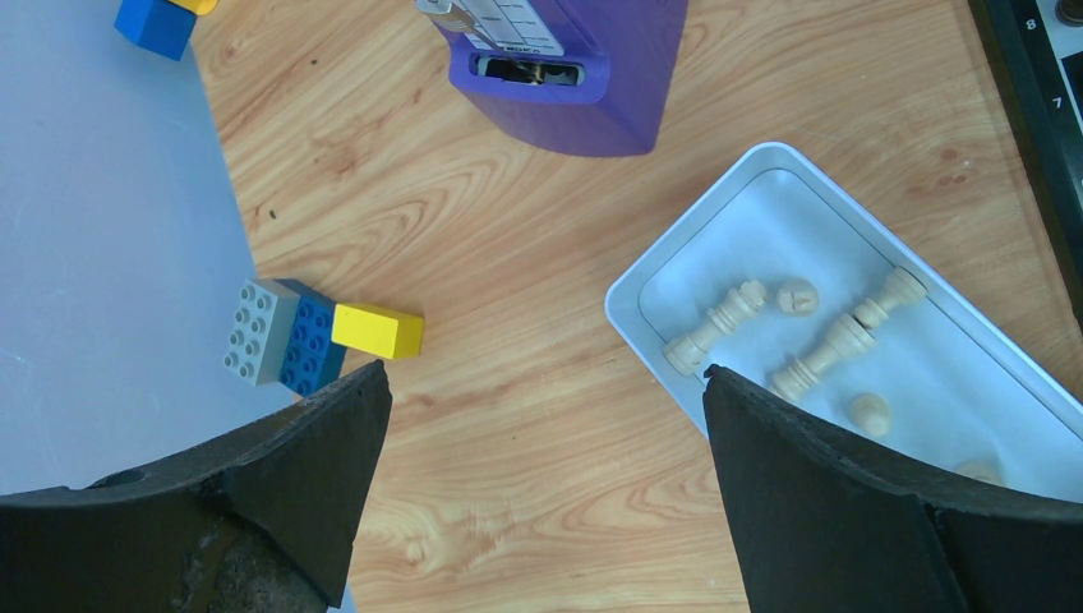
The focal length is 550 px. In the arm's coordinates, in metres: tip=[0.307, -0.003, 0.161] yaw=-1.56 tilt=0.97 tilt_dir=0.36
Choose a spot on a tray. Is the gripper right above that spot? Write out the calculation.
Tray: pixel (777, 226)
Where the gripper would land: (647, 352)
Offset right in the picture ~ 0.049 m
Offset up in the picture ~ 0.057 m
Picture right, in the arm's axes = (cos(yaw), sin(yaw)) = (cos(-1.56), sin(-1.56)) = (0.011, -1.000)
Picture up, in the arm's axes = (-sin(yaw), cos(yaw)) = (1.000, 0.011)
Move = offset right * picture right + offset up * picture up = 0.049 * (0.011, -1.000) + 0.057 * (1.000, 0.011) = (0.058, -0.048) m
Target = tip + move = (0.307, -0.003) + (0.058, -0.048) = (0.365, -0.051) m
Distance to move = sqrt(0.058**2 + (-0.048)**2) = 0.075 m
Lined up (within 0.02 m)? 0.075 >= 0.02, so no
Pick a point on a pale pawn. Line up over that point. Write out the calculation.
Pale pawn: pixel (798, 296)
Where the gripper would land: (647, 352)
Offset right in the picture ~ 0.058 m
Offset up in the picture ~ 0.024 m
Picture right, in the arm's axes = (cos(yaw), sin(yaw)) = (cos(-1.56), sin(-1.56)) = (0.011, -1.000)
Picture up, in the arm's axes = (-sin(yaw), cos(yaw)) = (1.000, 0.011)
Move = offset right * picture right + offset up * picture up = 0.058 * (0.011, -1.000) + 0.024 * (1.000, 0.011) = (0.025, -0.058) m
Target = tip + move = (0.307, -0.003) + (0.025, -0.058) = (0.332, -0.061) m
Distance to move = sqrt(0.025**2 + (-0.058)**2) = 0.063 m
Lined up to begin with (within 0.02 m)? 0.063 >= 0.02, so no
